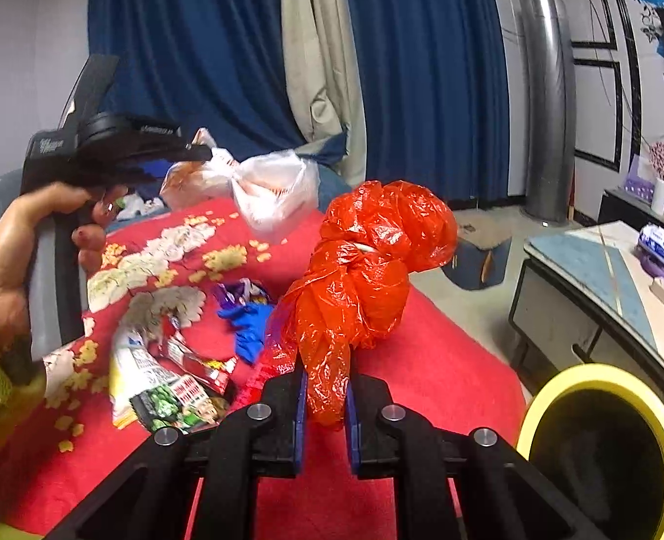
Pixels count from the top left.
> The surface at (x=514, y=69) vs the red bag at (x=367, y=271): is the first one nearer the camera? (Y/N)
N
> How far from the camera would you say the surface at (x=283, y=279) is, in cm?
35 centimetres
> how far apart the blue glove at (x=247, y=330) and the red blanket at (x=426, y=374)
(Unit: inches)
6 inches
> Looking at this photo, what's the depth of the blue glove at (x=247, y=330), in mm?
236 millimetres
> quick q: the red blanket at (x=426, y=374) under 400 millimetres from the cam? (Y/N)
Y
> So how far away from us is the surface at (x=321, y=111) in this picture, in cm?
150 centimetres
